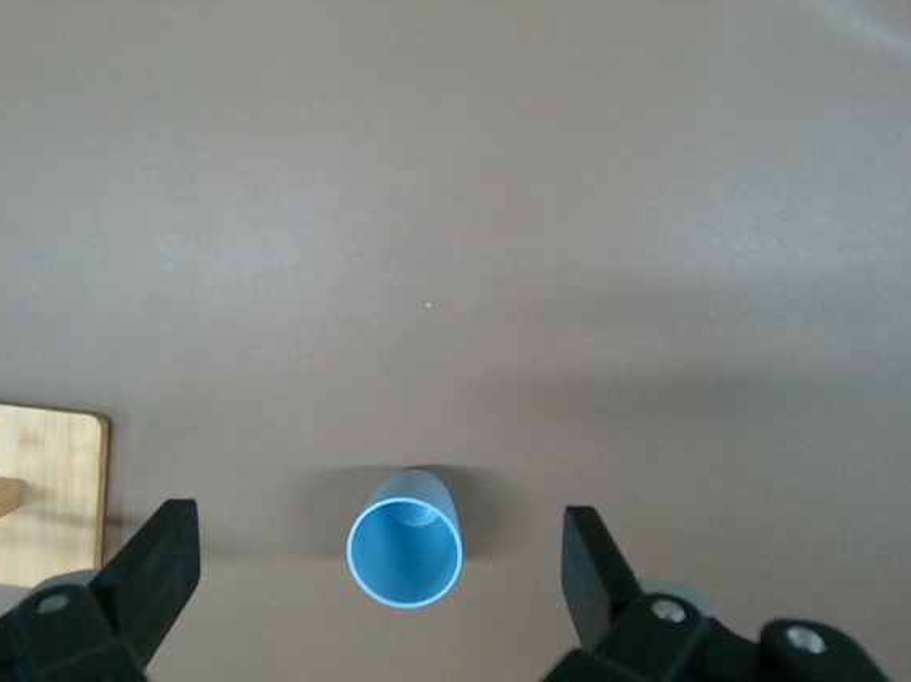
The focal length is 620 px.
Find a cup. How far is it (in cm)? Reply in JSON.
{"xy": [405, 551], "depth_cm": 49.3}
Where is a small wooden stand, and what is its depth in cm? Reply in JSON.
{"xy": [16, 489], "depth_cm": 53.1}
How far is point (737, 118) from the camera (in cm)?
49.8
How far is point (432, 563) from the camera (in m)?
0.470
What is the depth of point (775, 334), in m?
0.504
